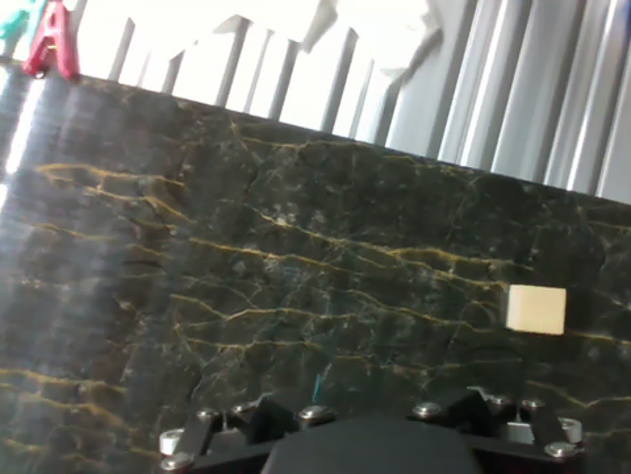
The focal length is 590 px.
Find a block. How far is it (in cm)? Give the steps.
Position in the image: (537, 303)
Endpoints: (506, 307), (564, 312)
Apparent span = √((564 − 506)² + (312 − 307)²) = 58 px
True span ≈ 3.9 cm
Depth = focal length × true span / apparent span = 590 × 3.9 / 58 = 39.7 cm
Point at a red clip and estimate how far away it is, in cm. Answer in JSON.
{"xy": [54, 41], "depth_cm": 43.2}
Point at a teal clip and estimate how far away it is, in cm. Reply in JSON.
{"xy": [23, 21], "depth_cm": 43.5}
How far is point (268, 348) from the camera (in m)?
0.420
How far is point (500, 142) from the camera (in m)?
0.437
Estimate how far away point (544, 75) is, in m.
0.442
